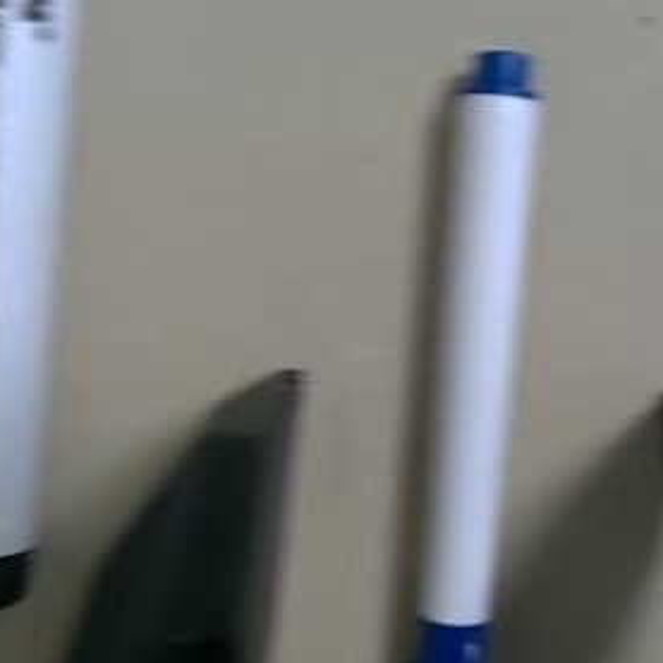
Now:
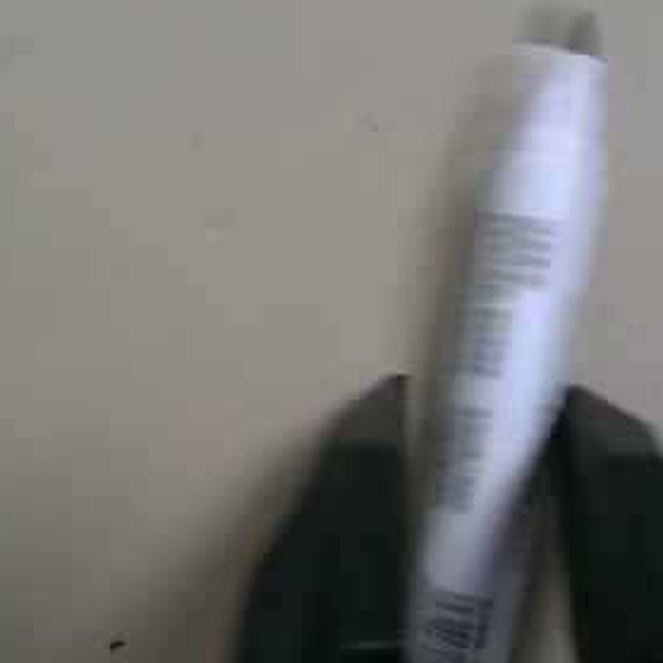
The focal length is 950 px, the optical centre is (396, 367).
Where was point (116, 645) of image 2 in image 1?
out of view
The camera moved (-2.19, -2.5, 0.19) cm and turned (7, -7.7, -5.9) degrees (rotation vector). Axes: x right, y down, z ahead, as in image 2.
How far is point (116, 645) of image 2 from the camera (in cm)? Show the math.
Same point in image 1: out of view, so can't triangulate
Estimated depth ≈ 13.1 cm
